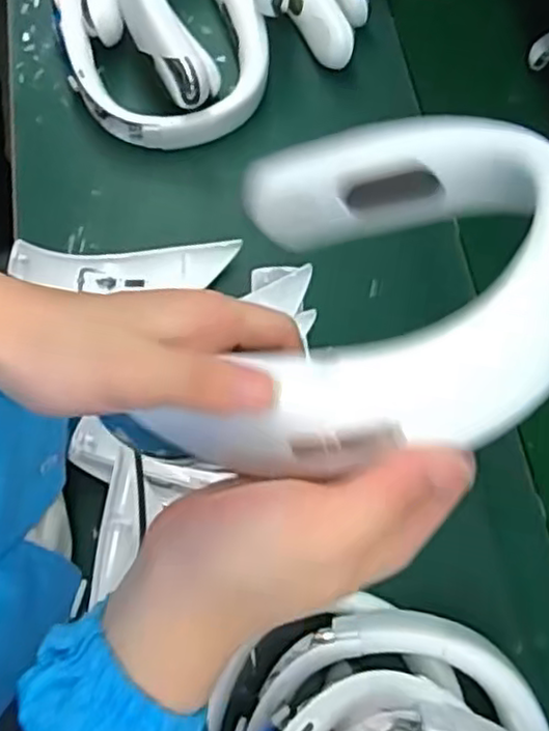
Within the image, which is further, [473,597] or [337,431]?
[473,597]

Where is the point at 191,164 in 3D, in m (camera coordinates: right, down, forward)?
(-0.077, -0.189, 0.620)

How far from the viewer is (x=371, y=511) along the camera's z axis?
0.764 feet

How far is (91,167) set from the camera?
0.617m

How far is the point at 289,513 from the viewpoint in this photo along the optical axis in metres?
0.231

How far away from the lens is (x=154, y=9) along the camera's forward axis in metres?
0.553

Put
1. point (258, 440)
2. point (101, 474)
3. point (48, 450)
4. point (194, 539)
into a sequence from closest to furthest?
point (194, 539) → point (258, 440) → point (48, 450) → point (101, 474)

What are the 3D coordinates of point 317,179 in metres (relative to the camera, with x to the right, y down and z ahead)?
(0.024, -0.105, 0.375)

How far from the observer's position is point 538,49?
64.0 cm

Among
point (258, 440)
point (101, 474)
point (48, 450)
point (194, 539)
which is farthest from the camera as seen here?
point (101, 474)

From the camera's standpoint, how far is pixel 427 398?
0.237 m

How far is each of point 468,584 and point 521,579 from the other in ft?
0.159

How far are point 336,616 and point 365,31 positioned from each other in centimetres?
53.4

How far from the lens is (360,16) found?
639mm

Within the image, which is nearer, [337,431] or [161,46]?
[337,431]

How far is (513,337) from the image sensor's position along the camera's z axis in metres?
0.240

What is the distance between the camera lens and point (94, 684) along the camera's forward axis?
0.792 feet

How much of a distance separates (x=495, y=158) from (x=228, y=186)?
33.0 centimetres

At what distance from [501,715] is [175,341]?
34.5cm

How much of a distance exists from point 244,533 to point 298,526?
17mm

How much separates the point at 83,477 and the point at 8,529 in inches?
5.53

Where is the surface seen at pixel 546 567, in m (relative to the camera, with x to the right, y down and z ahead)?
(0.209, 0.146, 0.578)

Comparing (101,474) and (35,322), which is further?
(101,474)
